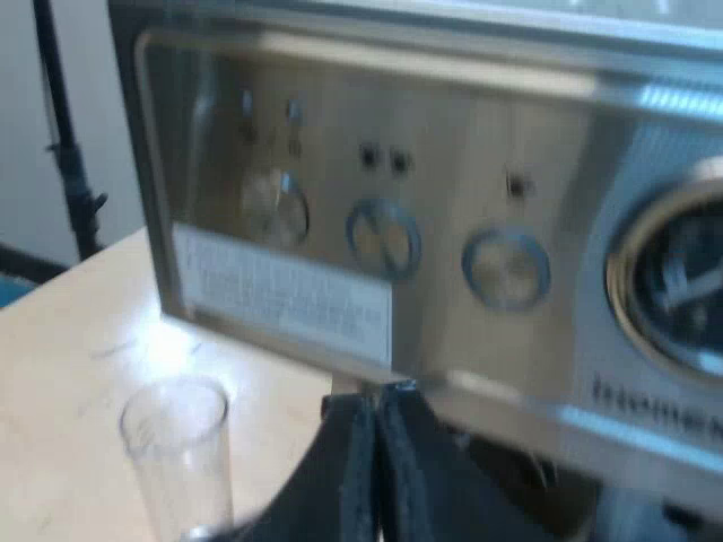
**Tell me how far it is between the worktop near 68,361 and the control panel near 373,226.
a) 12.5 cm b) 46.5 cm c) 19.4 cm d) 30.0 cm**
b

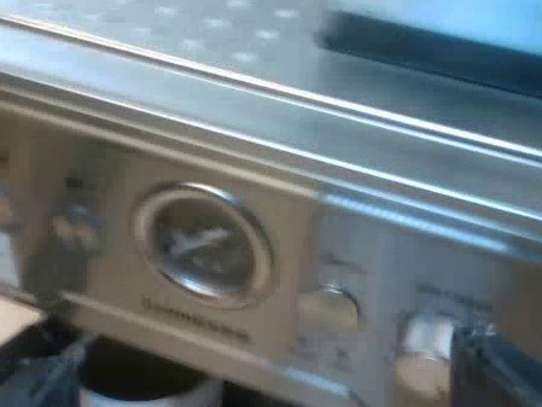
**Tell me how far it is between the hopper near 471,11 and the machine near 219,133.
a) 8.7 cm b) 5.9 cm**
a

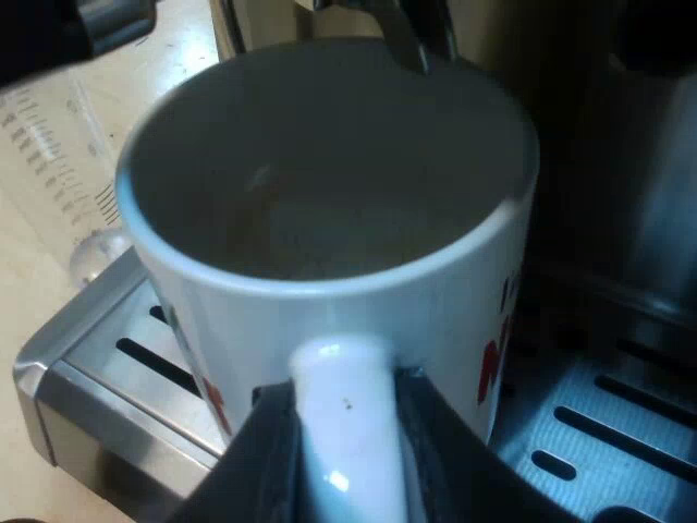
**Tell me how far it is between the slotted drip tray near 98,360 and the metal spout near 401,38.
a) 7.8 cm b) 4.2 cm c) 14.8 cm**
c

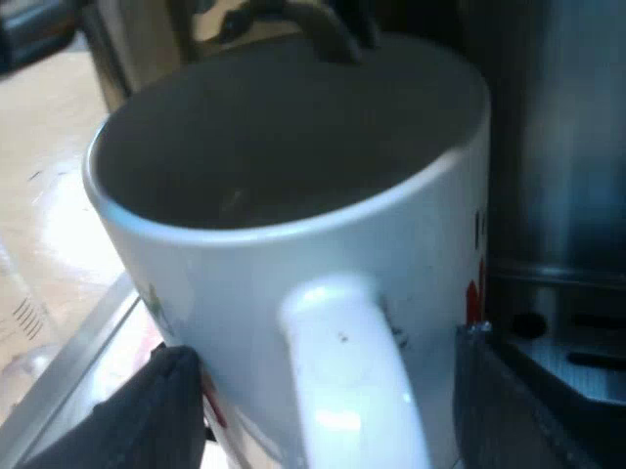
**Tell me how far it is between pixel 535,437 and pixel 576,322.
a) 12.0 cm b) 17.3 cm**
a

